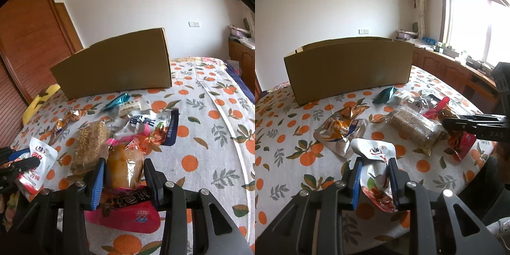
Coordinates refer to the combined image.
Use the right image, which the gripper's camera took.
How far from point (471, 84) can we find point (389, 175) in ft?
4.582

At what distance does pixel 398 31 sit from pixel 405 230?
2458 millimetres

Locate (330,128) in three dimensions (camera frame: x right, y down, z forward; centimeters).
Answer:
(-7.9, 0.2, 17.4)

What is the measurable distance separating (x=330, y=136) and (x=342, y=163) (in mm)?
49

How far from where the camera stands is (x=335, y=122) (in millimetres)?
177

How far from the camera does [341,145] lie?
0.536ft

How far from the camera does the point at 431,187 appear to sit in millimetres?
132

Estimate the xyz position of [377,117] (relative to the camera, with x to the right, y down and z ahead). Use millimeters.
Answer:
(-10, -18, 218)

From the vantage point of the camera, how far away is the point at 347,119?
0.186 m

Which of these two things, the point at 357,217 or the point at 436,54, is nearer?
the point at 357,217

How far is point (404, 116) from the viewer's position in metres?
0.192

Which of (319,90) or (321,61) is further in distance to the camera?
(319,90)

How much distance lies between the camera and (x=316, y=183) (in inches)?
4.81

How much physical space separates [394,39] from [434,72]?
1.115 meters

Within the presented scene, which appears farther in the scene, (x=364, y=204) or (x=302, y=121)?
(x=302, y=121)

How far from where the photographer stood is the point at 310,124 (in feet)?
0.630

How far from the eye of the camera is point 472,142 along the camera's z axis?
0.542 ft
